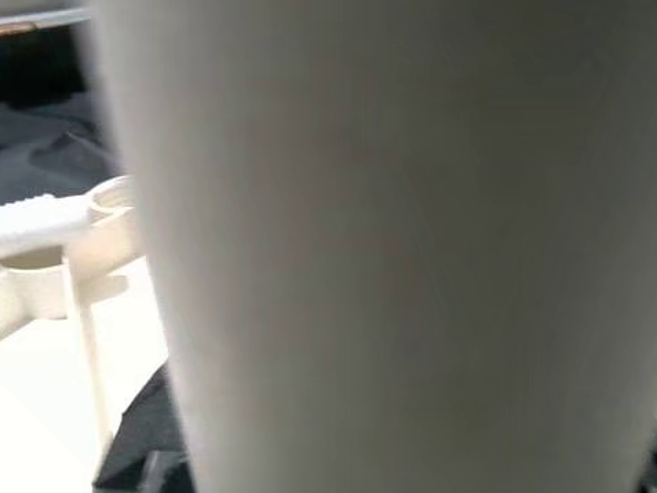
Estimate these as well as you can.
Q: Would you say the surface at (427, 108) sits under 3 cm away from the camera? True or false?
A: False.
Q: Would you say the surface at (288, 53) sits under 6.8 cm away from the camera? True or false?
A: True.
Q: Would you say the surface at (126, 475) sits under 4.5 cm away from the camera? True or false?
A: False.
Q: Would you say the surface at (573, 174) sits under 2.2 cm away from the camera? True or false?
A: False.
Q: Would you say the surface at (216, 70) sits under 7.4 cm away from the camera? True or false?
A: True.
